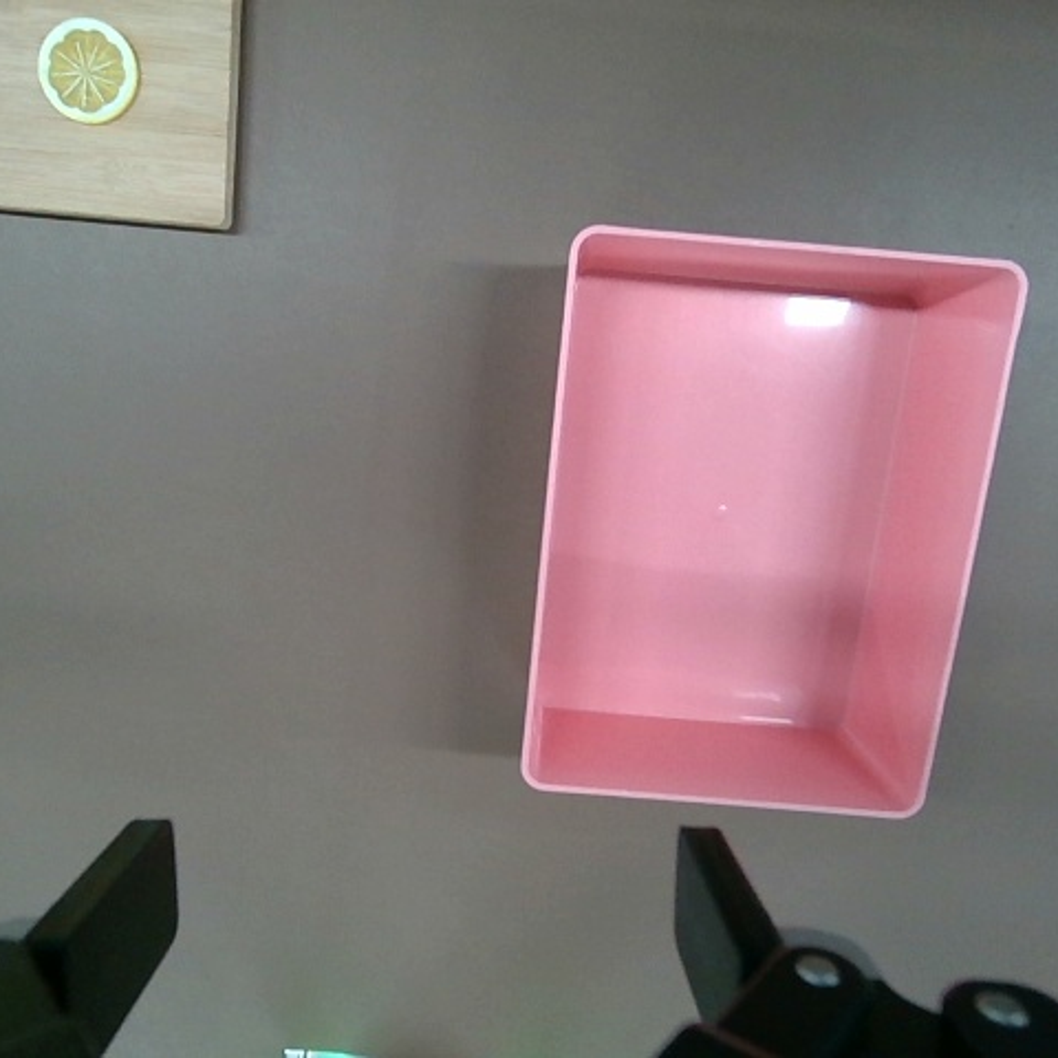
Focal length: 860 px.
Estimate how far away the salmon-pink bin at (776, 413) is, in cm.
51.2
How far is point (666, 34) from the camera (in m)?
0.52
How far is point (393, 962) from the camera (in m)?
0.65
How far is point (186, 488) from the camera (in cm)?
57.8
